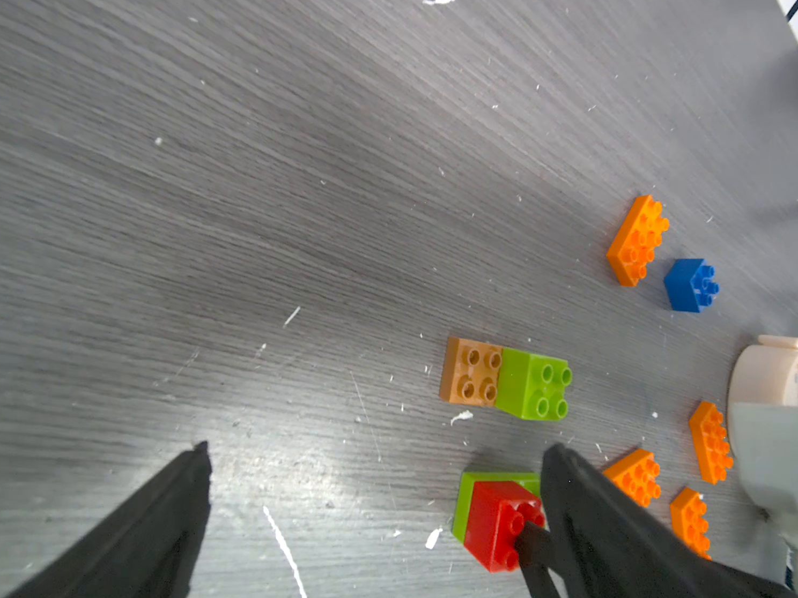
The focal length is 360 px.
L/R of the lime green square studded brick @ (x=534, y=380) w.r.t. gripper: right
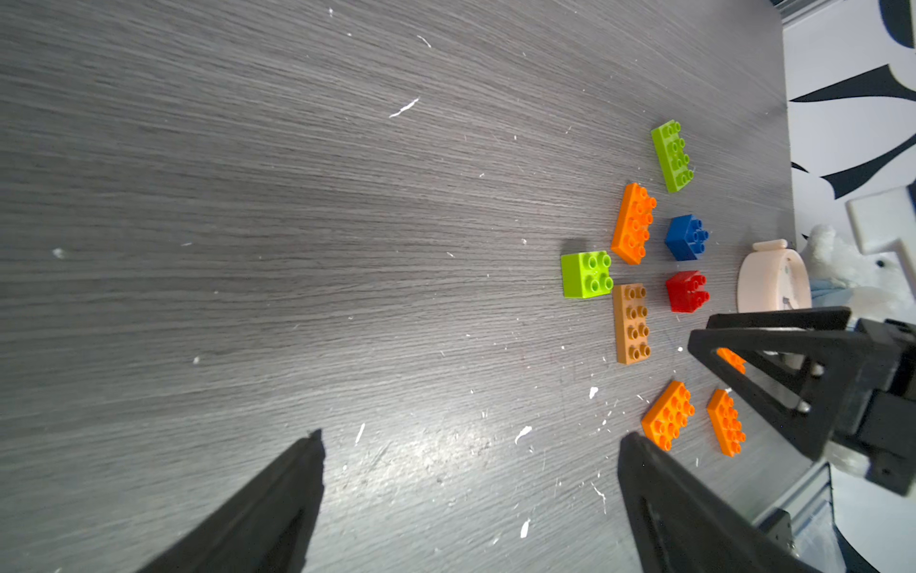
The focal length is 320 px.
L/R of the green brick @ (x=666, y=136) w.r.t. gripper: right
